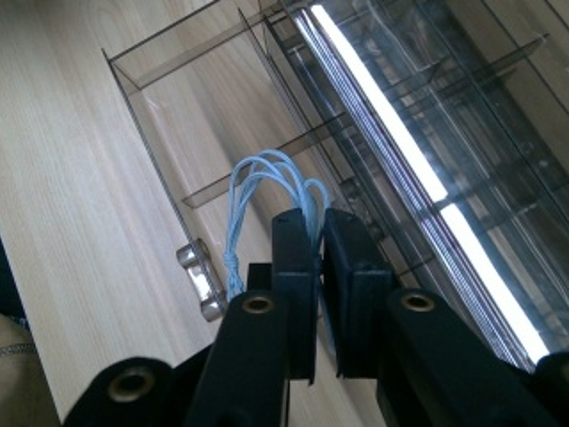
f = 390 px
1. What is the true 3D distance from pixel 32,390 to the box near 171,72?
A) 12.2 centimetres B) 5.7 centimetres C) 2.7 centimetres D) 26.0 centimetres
D)
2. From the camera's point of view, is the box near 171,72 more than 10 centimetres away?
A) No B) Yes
B)
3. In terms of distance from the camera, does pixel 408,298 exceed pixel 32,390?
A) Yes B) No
B)
